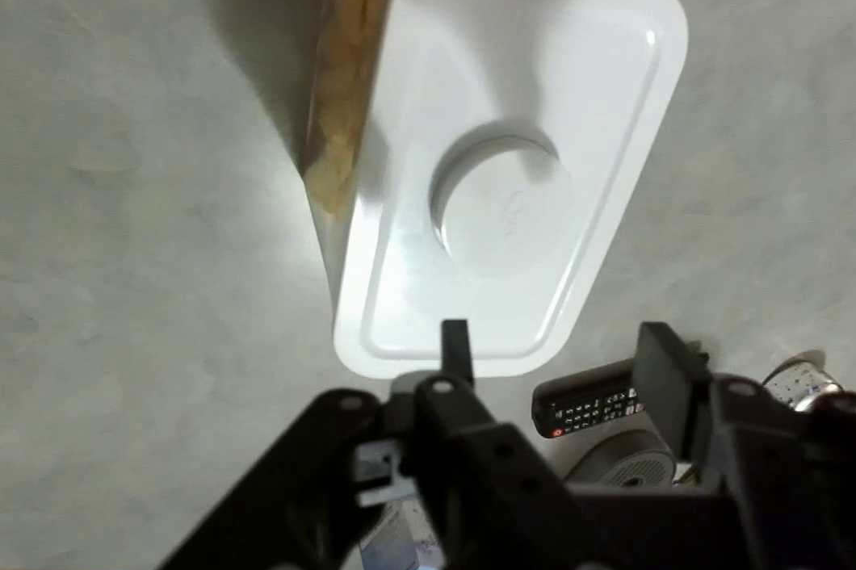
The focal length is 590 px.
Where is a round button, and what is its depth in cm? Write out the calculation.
Position in the image: (501, 201)
Edge pixels: (437, 232), (570, 179)
Size in pixels = sqrt((570 - 437)^2 + (232 - 179)^2) = 143 px
Physical size ≈ 5.0 cm
Depth = focal length * physical size / size in pixels = 590 * 5.0 / 143 = 20.6 cm
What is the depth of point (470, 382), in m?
0.13
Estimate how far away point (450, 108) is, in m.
0.18
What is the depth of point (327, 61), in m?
0.30
